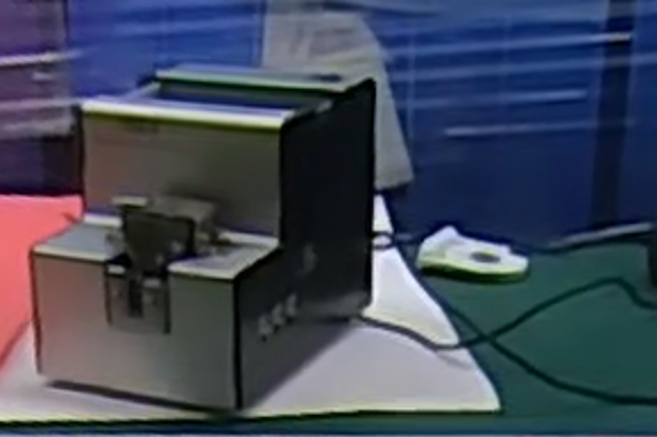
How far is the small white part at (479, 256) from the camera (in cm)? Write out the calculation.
Endpoints: (418, 245), (529, 261)
Actual size ≈ 7.6 cm
Size in pixels = √((529 - 418)² + (261 - 245)²) = 112 px
Focal length ≈ 1570 px
Distance from the camera = focal length · actual size / size in pixels = 1570 · 7.6 / 112 = 106.5 cm
